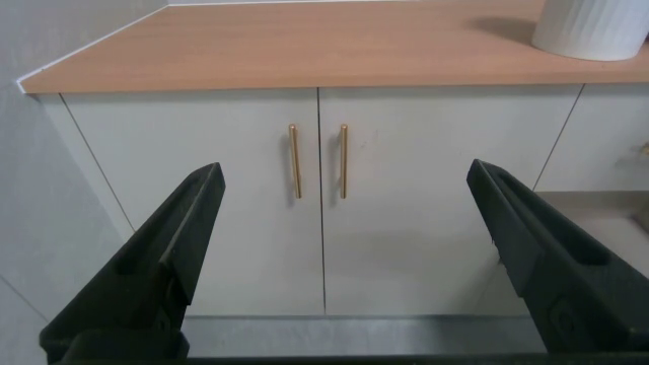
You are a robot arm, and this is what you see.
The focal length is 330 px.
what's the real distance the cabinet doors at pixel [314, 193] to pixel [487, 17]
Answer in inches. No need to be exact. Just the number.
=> 22
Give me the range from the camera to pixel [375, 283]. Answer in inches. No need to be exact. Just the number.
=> 32
